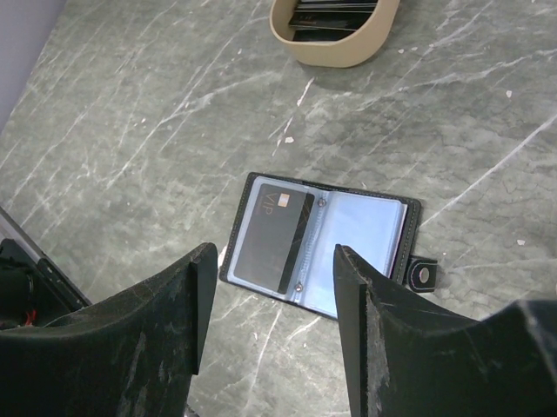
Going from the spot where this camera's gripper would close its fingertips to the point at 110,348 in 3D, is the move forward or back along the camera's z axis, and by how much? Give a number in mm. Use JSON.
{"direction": "back", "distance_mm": 86}

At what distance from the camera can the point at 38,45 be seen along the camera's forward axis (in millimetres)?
626

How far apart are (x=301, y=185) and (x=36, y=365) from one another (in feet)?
0.923

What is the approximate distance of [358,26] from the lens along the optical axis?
0.322 metres

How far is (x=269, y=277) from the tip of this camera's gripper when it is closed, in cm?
17.0

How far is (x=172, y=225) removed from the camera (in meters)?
0.396

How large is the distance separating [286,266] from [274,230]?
0.107ft

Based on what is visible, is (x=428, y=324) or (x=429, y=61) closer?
(x=428, y=324)

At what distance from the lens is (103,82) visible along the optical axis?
515mm

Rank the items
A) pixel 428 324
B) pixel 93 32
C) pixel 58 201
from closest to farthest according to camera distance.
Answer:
pixel 428 324, pixel 58 201, pixel 93 32

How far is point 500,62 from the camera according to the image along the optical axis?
0.274 metres

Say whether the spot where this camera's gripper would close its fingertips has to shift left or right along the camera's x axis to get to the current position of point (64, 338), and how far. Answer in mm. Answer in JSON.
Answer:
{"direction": "left", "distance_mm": 28}

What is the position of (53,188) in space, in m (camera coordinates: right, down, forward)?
(-0.305, -0.028, 0.516)

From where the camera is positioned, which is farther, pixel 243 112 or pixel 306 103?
pixel 243 112

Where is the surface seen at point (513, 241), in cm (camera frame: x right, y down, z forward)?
(15.7, 2.2, 24.6)

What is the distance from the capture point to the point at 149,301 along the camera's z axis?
0.297 feet

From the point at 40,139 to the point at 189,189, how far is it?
31.7 centimetres

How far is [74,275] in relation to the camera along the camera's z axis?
45.5 centimetres

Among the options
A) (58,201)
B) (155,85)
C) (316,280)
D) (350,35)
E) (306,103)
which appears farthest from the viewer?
(58,201)

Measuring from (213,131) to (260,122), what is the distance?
57 millimetres

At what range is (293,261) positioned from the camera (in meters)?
0.309

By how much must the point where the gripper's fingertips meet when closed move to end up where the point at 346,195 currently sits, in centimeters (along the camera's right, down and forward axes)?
(5.6, -2.8, 15.1)

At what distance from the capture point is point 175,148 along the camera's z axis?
0.418 meters

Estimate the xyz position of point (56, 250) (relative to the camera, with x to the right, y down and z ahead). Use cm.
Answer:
(-28.2, 5.4, 48.4)

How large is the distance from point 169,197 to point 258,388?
8.36 inches

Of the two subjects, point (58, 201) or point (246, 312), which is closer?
point (246, 312)

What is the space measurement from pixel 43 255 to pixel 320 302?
393 mm
